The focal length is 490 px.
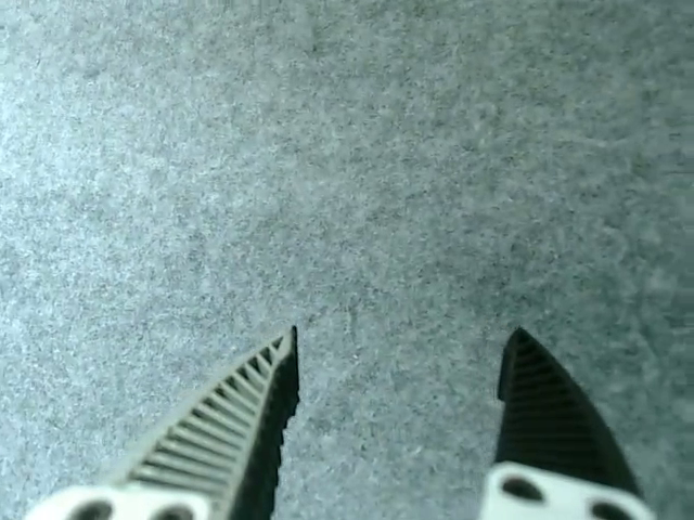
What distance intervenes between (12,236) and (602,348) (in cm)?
28.9

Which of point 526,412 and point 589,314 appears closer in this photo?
point 526,412

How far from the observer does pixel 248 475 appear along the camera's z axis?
82mm

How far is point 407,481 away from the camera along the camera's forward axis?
192mm

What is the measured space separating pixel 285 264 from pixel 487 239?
3.41 inches

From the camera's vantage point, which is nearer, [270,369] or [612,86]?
[270,369]

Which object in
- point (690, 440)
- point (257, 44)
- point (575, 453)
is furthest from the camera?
point (257, 44)

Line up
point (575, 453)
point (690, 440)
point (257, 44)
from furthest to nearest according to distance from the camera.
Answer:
point (257, 44) → point (690, 440) → point (575, 453)

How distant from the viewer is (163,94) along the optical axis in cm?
24.8

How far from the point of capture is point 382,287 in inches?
7.98

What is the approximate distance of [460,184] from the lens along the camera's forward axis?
0.653 ft

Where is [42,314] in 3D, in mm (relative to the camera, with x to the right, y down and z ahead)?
(-156, 26, 252)

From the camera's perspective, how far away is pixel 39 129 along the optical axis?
0.27 meters

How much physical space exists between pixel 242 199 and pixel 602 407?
6.68 inches

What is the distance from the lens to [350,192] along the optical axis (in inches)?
8.33

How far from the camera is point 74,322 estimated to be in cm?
24.6

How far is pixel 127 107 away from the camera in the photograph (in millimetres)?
253

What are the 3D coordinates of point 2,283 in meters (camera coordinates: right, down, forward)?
(-0.184, 0.010, 0.262)

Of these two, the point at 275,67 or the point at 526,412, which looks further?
the point at 275,67

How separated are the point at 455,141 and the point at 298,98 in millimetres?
75

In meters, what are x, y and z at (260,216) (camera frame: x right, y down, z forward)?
(-0.039, -0.022, 0.223)

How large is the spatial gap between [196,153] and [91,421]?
0.456 ft

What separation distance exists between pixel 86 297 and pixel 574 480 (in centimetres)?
23.7
